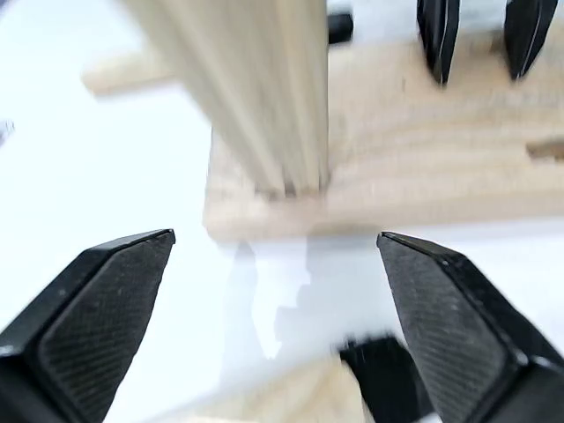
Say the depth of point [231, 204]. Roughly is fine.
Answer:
It's about 6 inches away.
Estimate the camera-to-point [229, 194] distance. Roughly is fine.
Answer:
6 inches.
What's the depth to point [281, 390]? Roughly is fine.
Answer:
Point [281, 390] sits about 4 inches away.
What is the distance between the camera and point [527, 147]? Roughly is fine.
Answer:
That's 5 inches.
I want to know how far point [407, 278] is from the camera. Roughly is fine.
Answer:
Estimated at 3 inches.
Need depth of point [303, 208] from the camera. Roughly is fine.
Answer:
About 5 inches.
